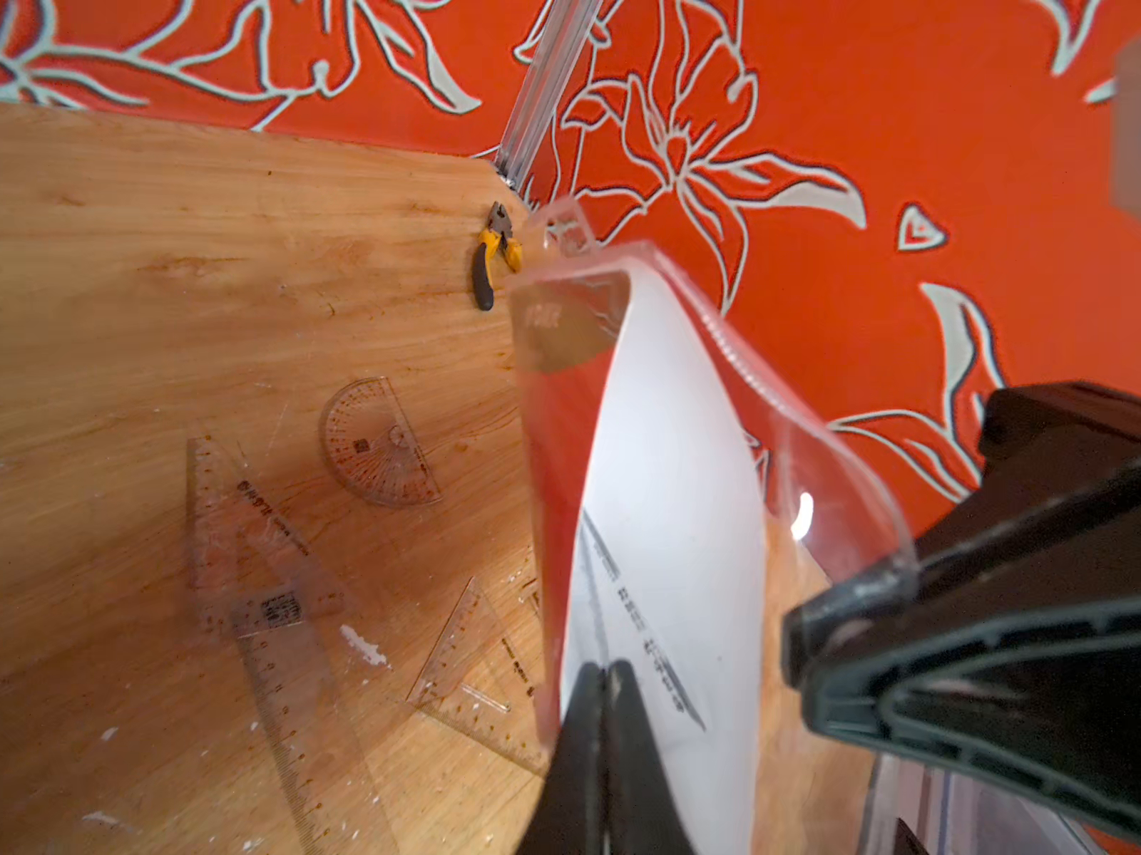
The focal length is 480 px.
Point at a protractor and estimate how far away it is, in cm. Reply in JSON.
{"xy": [377, 445], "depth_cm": 31.4}
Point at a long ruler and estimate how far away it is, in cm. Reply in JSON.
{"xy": [304, 740], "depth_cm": 21.4}
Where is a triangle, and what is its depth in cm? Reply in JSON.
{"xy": [237, 531], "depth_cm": 24.6}
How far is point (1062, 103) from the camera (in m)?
0.359
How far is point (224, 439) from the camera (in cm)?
26.8
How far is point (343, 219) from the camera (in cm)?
41.8
